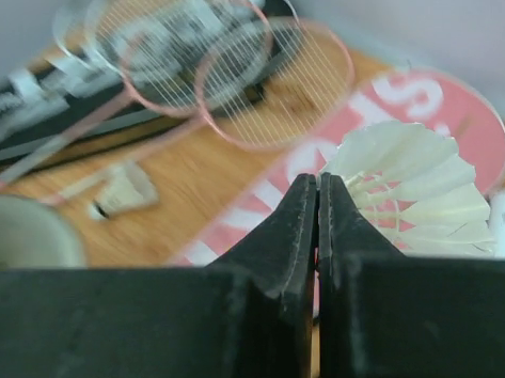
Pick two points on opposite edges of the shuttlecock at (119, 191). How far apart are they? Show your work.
Real size ≈ 5.1 cm
Edge pixels: (114, 173), (126, 210)
Size in the image = √((126 − 114)² + (210 − 173)²) = 39 px
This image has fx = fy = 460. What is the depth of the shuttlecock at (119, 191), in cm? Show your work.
Distance from the camera = focal length × real size / size in the image = 460 × 5.1 / 39 = 60.2 cm
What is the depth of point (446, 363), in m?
0.030
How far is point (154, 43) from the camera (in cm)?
76.1
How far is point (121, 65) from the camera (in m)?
0.722
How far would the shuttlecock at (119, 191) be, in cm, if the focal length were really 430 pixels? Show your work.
Distance from the camera = focal length × real size / size in the image = 430 × 5.1 / 39 = 56.2 cm
